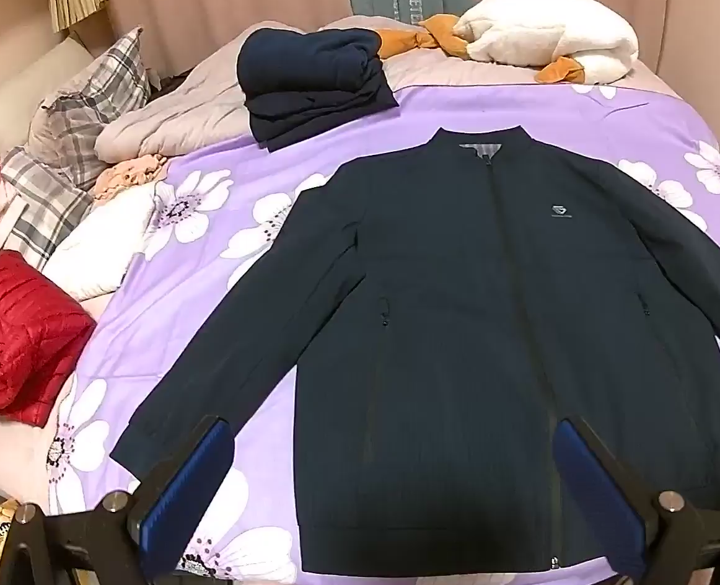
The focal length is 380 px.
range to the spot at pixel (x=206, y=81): 915 millimetres.
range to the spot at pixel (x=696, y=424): 246 millimetres.
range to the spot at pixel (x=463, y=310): 386 millimetres.
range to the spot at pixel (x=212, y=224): 576 millimetres.
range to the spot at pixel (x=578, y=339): 335 millimetres.
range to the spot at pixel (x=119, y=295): 505 millimetres.
